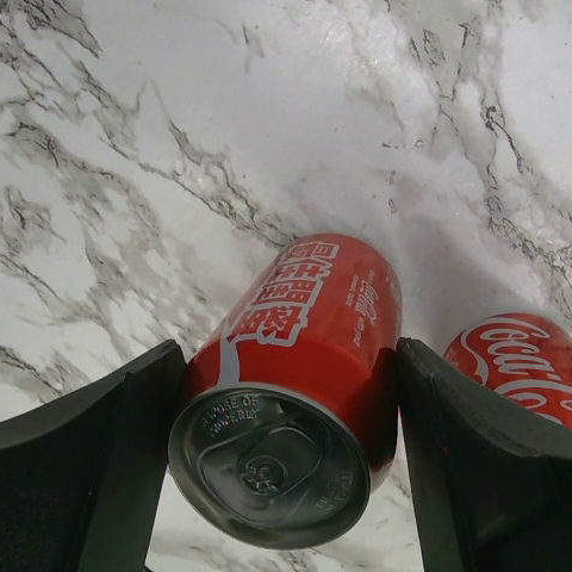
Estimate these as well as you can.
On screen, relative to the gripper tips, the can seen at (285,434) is lower.
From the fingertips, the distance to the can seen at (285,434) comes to 4.2 cm.
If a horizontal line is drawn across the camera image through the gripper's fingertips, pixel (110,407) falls below it.
